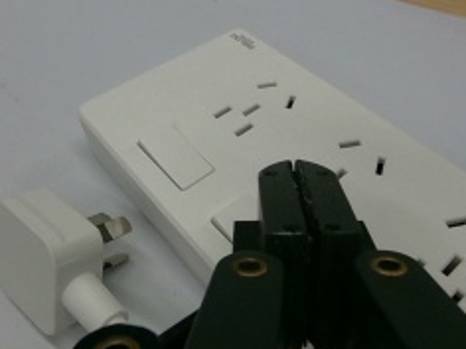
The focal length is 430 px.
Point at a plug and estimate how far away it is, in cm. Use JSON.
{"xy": [48, 241], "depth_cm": 11.3}
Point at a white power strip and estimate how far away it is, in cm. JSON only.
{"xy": [226, 113], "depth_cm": 16.4}
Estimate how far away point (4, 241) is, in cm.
12.8
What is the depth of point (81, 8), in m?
0.263
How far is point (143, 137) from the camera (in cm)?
15.5
